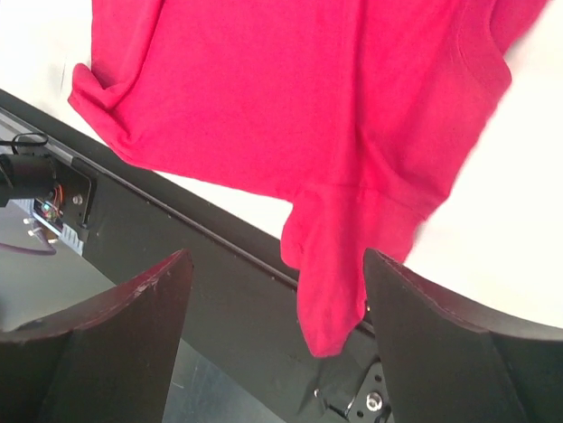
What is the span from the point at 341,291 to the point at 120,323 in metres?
0.239

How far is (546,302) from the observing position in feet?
0.796

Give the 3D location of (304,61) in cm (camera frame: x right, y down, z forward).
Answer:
(2.1, -13.4, 31.6)

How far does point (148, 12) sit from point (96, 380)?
43.9 cm

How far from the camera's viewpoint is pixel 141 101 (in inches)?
16.56

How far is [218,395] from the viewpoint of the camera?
1.287 ft

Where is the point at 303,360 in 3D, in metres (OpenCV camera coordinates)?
(0.021, 0.143, 0.336)

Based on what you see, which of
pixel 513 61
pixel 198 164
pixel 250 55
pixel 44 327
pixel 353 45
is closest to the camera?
pixel 44 327

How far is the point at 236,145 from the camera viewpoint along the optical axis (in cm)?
35.7

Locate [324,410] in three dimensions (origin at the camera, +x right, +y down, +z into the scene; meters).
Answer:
(0.041, 0.188, 0.328)

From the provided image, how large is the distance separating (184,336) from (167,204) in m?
0.157

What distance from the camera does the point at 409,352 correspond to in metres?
0.097

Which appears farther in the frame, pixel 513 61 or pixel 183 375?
pixel 183 375

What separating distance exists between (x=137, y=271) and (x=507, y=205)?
401 millimetres

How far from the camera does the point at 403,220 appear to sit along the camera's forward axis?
270 millimetres

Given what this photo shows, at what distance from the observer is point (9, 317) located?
24.20 inches

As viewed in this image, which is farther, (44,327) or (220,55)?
(220,55)

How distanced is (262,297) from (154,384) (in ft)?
0.836

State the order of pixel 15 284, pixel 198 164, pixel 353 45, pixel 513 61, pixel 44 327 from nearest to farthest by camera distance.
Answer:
pixel 44 327 < pixel 513 61 < pixel 353 45 < pixel 198 164 < pixel 15 284

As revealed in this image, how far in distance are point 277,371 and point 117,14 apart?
0.457 m

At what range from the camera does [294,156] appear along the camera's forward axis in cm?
32.7

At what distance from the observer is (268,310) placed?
352 millimetres

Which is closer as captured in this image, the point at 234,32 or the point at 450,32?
the point at 450,32
